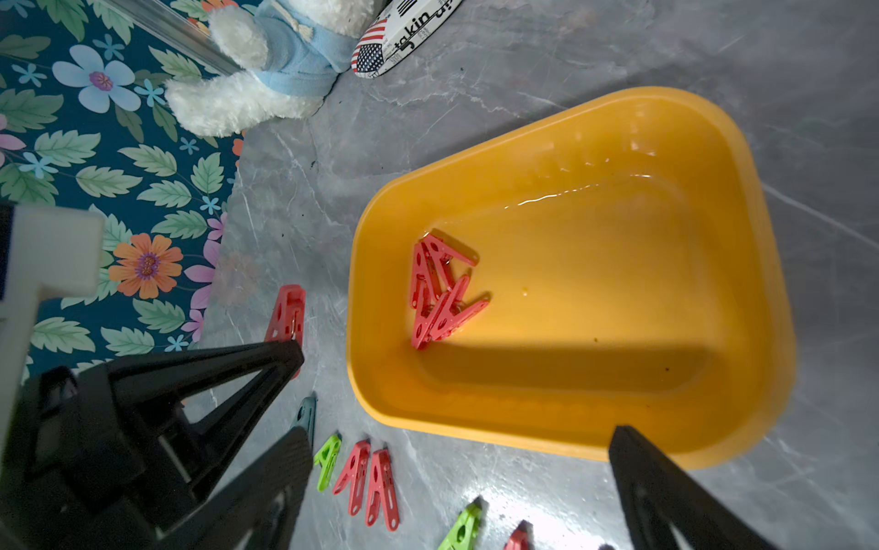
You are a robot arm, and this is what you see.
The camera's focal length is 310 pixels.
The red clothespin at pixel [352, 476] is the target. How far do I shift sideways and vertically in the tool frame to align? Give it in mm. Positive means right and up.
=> [-91, -195]
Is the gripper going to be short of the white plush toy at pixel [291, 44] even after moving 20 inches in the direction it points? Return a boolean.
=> false
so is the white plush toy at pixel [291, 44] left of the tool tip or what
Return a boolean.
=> true
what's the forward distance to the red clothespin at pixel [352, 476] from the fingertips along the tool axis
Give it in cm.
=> 10.8
